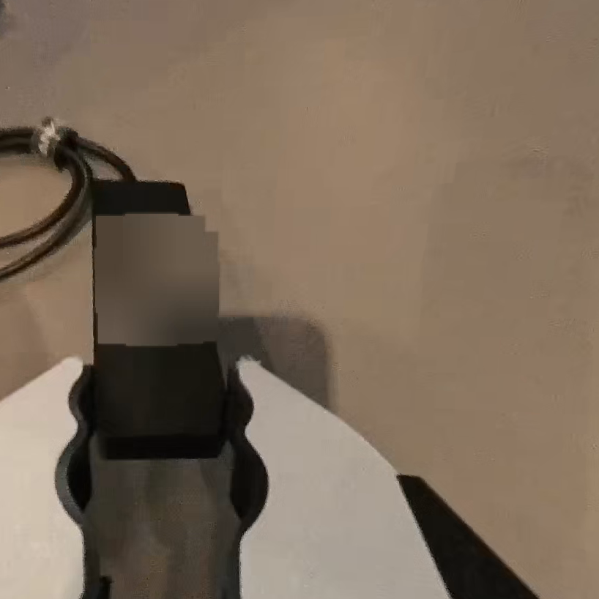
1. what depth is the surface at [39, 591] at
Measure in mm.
About 63 millimetres
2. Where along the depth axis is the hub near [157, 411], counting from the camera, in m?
About 0.126 metres
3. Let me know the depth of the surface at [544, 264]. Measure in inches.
About 9.0 inches
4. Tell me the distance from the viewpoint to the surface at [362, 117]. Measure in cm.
About 25.7 centimetres
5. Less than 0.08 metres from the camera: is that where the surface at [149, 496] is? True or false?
False
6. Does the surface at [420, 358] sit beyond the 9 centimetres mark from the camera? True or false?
True
